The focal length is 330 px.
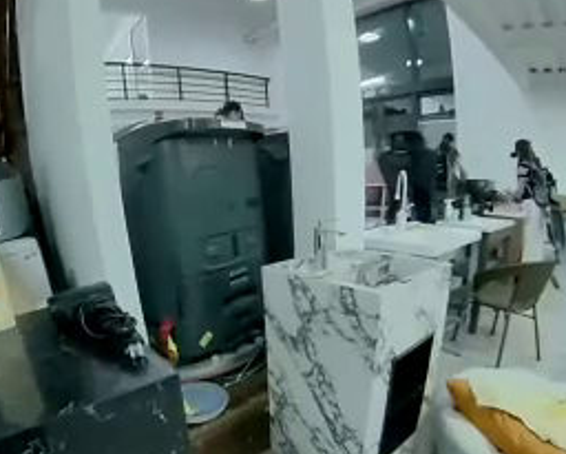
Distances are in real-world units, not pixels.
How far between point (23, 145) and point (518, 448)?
10.806ft

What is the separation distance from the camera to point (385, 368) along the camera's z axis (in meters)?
0.85

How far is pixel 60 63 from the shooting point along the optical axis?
98.2 cm

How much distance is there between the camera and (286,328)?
3.450 ft

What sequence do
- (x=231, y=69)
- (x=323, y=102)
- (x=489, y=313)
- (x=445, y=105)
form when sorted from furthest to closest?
(x=231, y=69) → (x=445, y=105) → (x=489, y=313) → (x=323, y=102)

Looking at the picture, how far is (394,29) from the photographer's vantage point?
5747 millimetres

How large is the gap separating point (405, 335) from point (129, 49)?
635.7cm

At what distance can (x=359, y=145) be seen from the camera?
143.1 cm

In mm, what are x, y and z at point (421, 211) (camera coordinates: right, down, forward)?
(1030, -141, 2512)

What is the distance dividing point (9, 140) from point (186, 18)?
5049 mm

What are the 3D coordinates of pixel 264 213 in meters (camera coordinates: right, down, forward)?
(-0.088, -0.064, 1.604)

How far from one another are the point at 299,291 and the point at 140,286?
65.1 centimetres

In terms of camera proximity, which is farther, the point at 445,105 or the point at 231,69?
the point at 231,69

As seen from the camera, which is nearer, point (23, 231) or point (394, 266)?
point (394, 266)

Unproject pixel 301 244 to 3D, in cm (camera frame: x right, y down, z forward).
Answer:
(8.4, 7.6, 149.7)

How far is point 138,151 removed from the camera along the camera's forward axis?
1.15 metres

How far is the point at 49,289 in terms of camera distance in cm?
114.2

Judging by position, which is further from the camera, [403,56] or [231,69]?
[231,69]

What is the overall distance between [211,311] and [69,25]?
43.09 inches

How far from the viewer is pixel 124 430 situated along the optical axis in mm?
308

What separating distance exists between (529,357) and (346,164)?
1.75 m

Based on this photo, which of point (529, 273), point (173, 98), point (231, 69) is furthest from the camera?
point (231, 69)

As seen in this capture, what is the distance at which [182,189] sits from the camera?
118.9 centimetres
